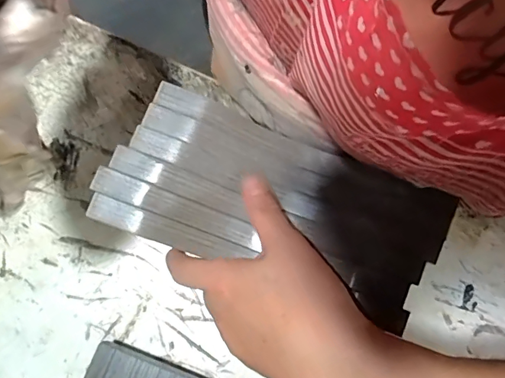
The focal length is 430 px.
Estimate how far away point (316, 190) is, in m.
0.247
